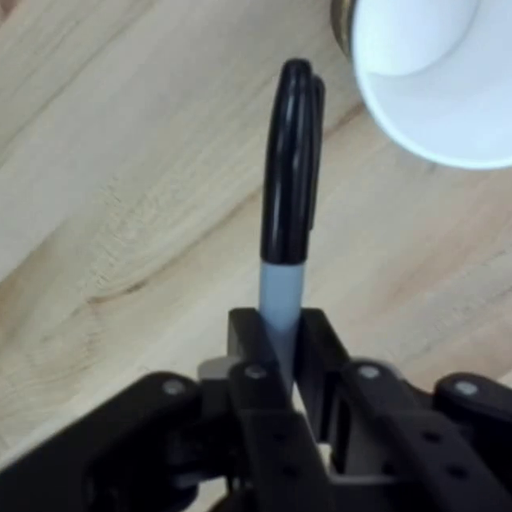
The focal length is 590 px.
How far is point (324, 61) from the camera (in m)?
0.276
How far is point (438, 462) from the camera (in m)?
0.091
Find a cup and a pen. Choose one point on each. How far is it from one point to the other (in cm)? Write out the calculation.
Cup: pixel (491, 77), depth ≈ 22.9 cm
Pen: pixel (295, 122), depth ≈ 14.7 cm
Difference across the image ≈ 10.2 cm
Depth difference = 22.9 − 14.7 = 8.2 cm
Total distance = √(difference across the image² + depth difference²) = √(10.2² + 8.2²) = 13.1 cm
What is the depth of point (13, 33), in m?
0.274
